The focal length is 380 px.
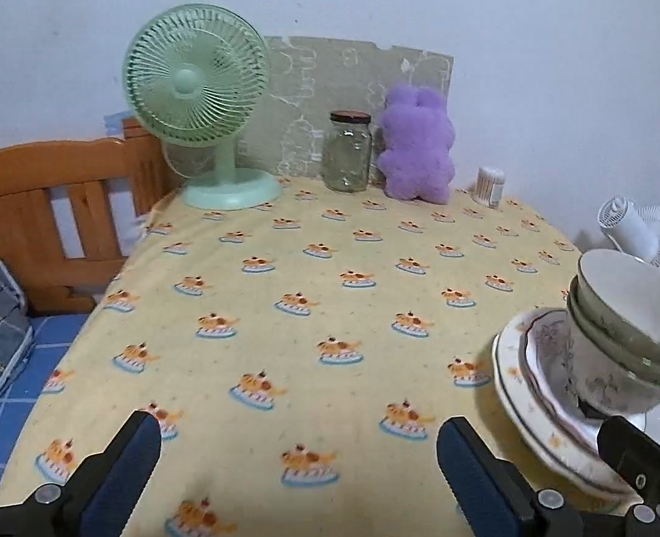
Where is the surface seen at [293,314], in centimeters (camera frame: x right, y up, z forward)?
(-3.5, -4.5, 36.1)

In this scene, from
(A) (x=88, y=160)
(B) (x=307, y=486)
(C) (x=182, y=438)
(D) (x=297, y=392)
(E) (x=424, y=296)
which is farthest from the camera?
(A) (x=88, y=160)

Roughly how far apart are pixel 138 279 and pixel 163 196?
37.7 cm

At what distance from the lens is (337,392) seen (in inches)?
11.12

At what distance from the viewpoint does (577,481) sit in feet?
0.579

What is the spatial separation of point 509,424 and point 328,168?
0.531 metres

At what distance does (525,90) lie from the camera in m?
0.671

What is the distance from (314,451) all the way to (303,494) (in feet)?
0.113

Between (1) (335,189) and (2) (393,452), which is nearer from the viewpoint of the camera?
(2) (393,452)

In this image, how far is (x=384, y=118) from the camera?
0.655m

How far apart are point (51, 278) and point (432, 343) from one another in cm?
91.5

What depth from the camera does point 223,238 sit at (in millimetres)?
486

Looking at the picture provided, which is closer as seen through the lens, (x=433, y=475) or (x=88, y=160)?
(x=433, y=475)

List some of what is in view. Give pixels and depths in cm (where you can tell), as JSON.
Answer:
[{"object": "glass jar", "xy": [347, 153]}, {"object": "purple plush toy", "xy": [416, 144], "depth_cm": 62.8}, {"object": "green fan", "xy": [195, 92], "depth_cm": 44.2}]

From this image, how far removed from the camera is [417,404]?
0.276 m

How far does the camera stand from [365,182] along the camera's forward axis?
2.245 feet

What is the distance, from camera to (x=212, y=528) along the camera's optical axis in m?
0.177

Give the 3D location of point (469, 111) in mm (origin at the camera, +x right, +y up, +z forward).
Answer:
(288, 326, 696)
